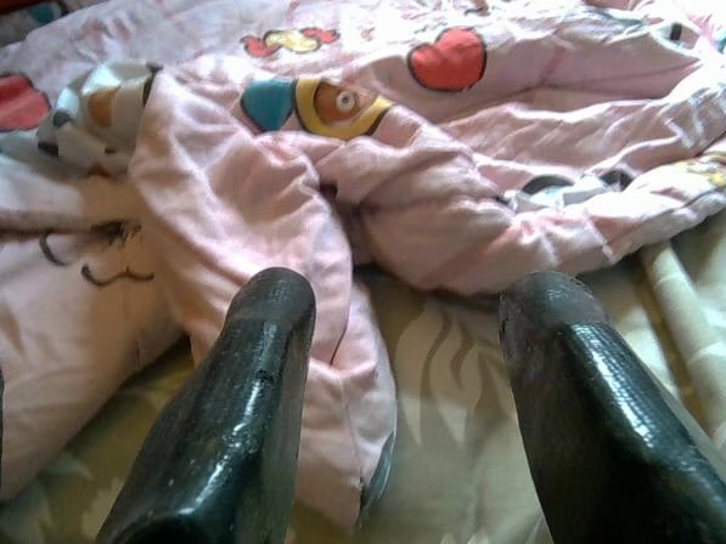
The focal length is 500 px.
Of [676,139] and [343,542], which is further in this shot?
[676,139]

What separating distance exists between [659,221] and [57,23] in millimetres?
540

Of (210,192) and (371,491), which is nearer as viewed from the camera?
(371,491)

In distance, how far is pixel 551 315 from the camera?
78 millimetres

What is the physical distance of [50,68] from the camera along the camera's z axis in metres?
0.441

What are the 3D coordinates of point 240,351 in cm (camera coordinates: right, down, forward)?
(-1.7, 1.1, 6.8)

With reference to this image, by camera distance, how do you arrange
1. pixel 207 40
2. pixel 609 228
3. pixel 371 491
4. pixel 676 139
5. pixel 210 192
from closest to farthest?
1. pixel 371 491
2. pixel 210 192
3. pixel 609 228
4. pixel 676 139
5. pixel 207 40

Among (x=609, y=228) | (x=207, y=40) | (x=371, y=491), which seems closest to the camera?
(x=371, y=491)

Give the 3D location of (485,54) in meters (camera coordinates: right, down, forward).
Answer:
(0.099, -0.177, 0.395)

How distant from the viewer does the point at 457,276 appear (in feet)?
0.854

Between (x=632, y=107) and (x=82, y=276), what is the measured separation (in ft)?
1.298

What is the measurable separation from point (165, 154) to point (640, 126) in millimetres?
329

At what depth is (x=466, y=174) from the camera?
265 millimetres

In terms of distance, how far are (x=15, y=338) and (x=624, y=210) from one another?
0.345m

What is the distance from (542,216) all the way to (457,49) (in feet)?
0.628

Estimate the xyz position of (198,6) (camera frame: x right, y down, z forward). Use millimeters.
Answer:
(-189, -305, 561)

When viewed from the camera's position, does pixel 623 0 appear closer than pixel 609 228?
No

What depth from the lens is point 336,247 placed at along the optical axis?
0.803 ft

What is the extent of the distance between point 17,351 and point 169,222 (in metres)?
0.102

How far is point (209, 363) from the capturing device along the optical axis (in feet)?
0.221

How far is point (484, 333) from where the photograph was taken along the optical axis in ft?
0.904

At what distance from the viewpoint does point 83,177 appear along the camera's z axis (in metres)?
0.320

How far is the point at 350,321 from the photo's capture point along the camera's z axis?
229 millimetres
